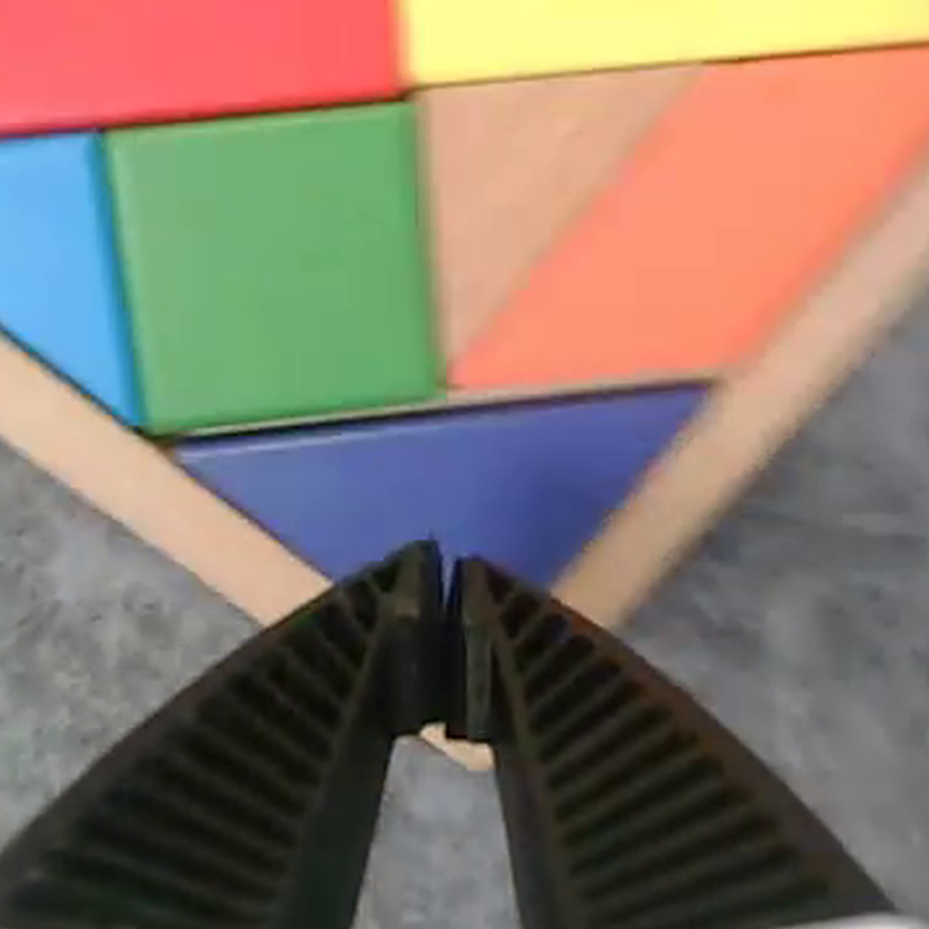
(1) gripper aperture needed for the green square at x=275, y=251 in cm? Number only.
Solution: 3.6
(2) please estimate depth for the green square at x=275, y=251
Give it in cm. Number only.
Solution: 14.1
